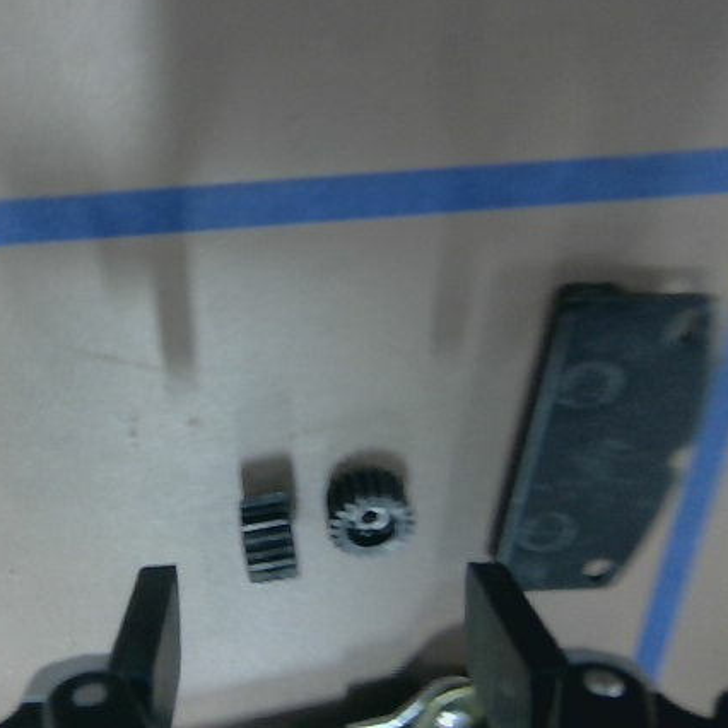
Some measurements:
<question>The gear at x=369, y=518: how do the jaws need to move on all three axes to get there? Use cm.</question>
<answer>right 1.6, up 0.2 and forward 4.4</answer>
